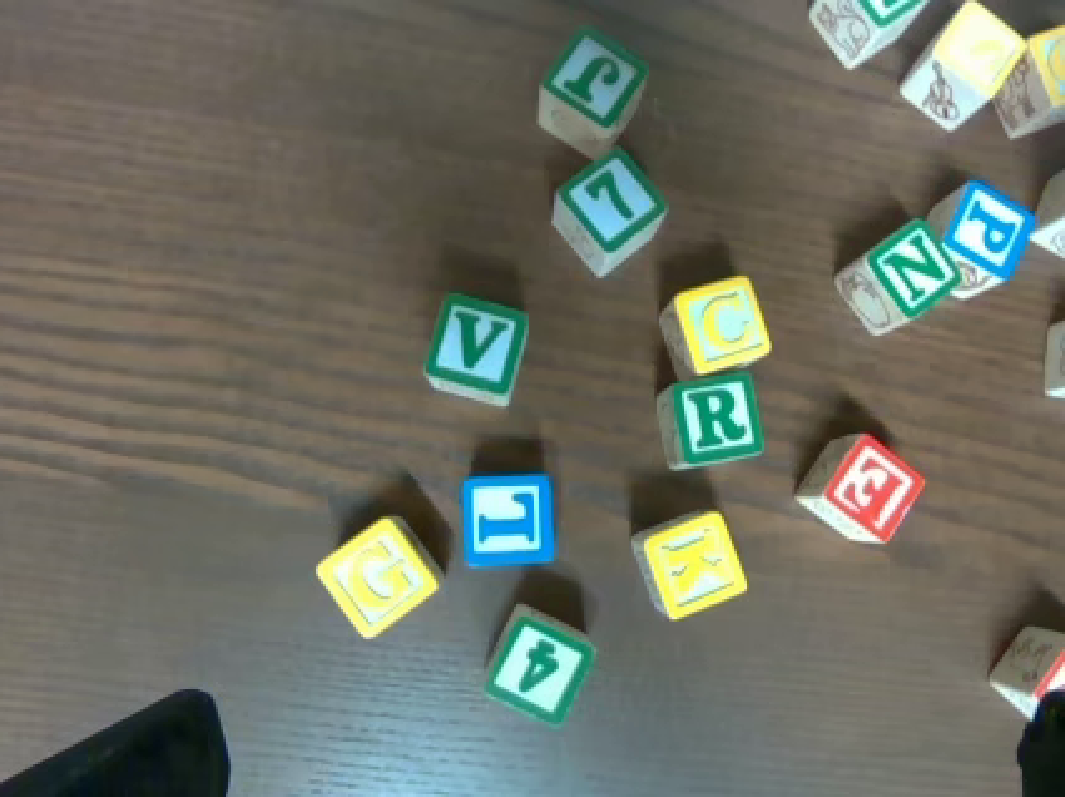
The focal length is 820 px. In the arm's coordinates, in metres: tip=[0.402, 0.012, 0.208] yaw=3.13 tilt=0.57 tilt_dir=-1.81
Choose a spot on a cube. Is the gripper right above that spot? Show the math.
Cube: at (377, 572)
Spot straight below the gripper: (530, 598)
Gap right in the image ≈ -0.052 m
Gap up in the image ≈ 0.010 m
Image right, in the arm's axes = (cos(yaw), sin(yaw)) = (cos(3.13), sin(3.13)) = (-1.000, 0.012)
Image up, in the arm's axes = (-sin(yaw), cos(yaw)) = (-0.012, -1.000)
Move = gap right × image right + gap up × image up = -0.052 × (-1.000, 0.012) + 0.010 × (-0.012, -1.000) = (0.052, -0.011) m
New position = tip + move = (0.402, 0.012) + (0.052, -0.011) = (0.454, 0.001) m
Distance to move = √(0.052² + (-0.011)²) = 0.053 m
Lined up (within 0.02 m)? 0.053 ≥ 0.02, so no
